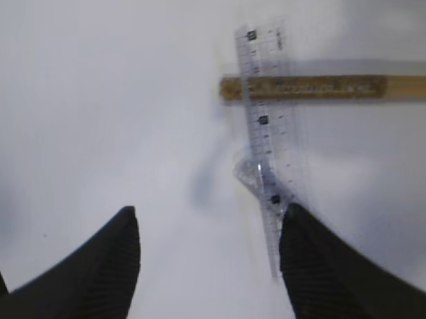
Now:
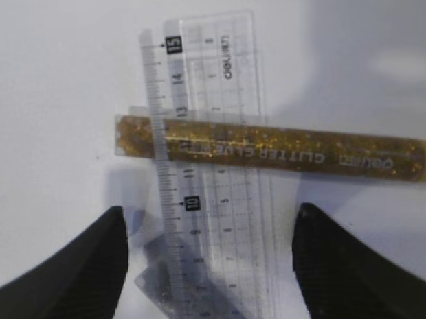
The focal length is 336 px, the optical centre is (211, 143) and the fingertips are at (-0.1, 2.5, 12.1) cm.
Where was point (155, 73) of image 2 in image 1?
[242, 51]
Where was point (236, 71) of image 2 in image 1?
[285, 45]
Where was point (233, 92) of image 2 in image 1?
[283, 57]
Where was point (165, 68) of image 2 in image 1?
[248, 48]
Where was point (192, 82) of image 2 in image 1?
[262, 54]
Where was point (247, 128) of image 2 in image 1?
[292, 77]
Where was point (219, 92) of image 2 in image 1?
[276, 57]
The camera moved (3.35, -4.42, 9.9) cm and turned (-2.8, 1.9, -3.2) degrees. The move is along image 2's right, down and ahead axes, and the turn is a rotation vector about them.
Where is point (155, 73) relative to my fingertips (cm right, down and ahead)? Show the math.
Match in image 1: (242, 51)
Lens distortion: small
Without the rotation = (242, 51) rotated by (2.8, -1.9, 3.2) degrees = (237, 35)
Disparity in x = 237 - 155 = 82 px
Pixels from centre = 237 - 211 = 26 px
Depth = (focal length × move right - pixels from centre × move ahead) / disparity = (336 × 3.35 - 26 × 9.9) / 82 = (1125.6 - 257.4) / 82 = 868.2 / 82 = 10.6 cm
Right of the camera = (x - centre x) × depth / focal length = (155 - 211) × 10.6 / 336 = -1.8 cm
Down from the camera = (y - centre y) × depth / focal length = (73 - 143) × 10.6 / 336 = -2.2 cm
From the fingertips = (right, down, depth) - fingertips = (-1.8, -2.2, 10.6) - (-0.1, 2.5, 12.1) = (-1.7, -4.7, -1.5) cm
Between the fingers? no
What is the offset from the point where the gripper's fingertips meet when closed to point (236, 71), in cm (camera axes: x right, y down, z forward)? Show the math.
Match in image 1: (285, 45)
Lens distortion: small
Without the rotation = (285, 45) rotated by (2.8, -1.9, 3.2) degrees = (280, 32)
Disparity in x = 280 - 236 = 44 px
Pixels from centre = 280 - 211 = 69 px
Depth = (focal length × move right - pixels from centre × move ahead) / disparity = (336 × 3.35 - 69 × 9.9) / 44 = (1125.6 - 683.1) / 44 = 442.5 / 44 = 10.1 cm
Right of the camera = (x - centre x) × depth / focal length = (236 - 211) × 10.1 / 336 = 0.8 cm
Down from the camera = (y - centre y) × depth / focal length = (71 - 143) × 10.1 / 336 = -2.2 cm
From the fingertips = (right, down, depth) - fingertips = (0.8, -2.2, 10.1) - (-0.1, 2.5, 12.1) = (0.9, -4.7, -2.0) cm
Between the fingers? no
